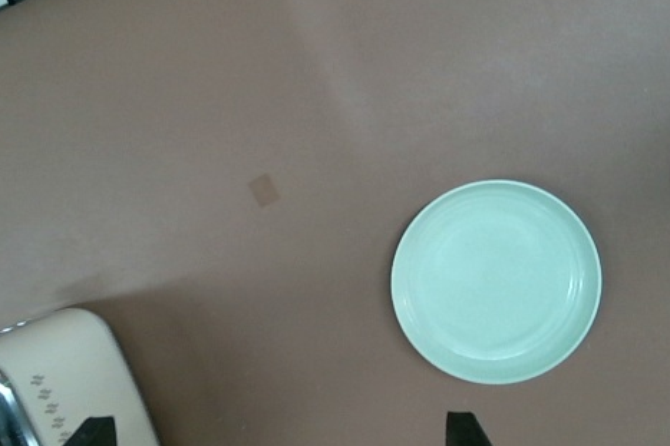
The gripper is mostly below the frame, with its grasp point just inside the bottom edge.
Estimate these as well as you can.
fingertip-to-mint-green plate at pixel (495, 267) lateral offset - Right: 18.4 cm
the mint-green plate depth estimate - 55.1 cm
